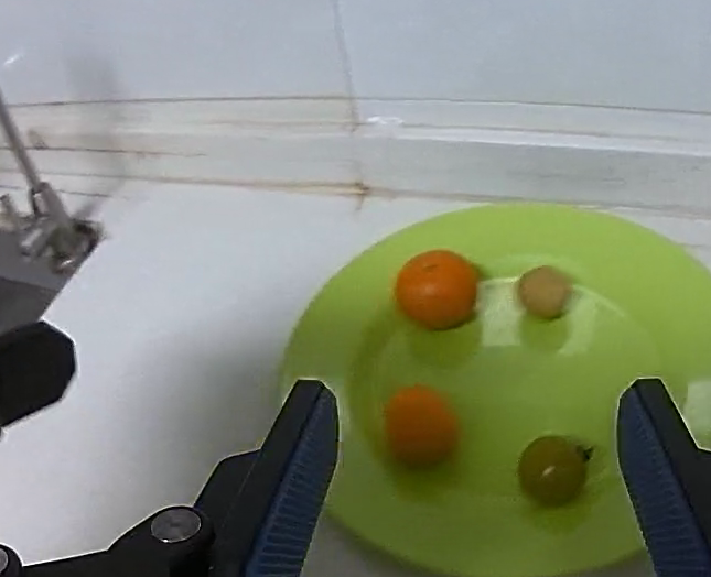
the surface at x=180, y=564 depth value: 3 in
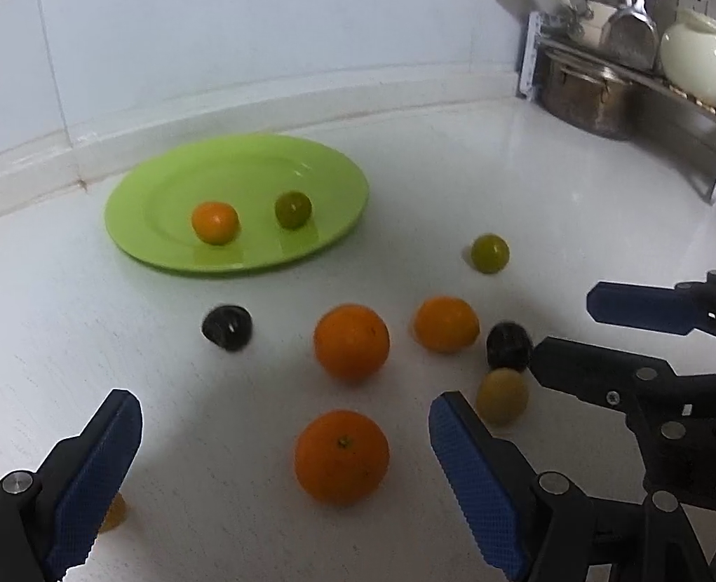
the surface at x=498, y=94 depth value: 26 in
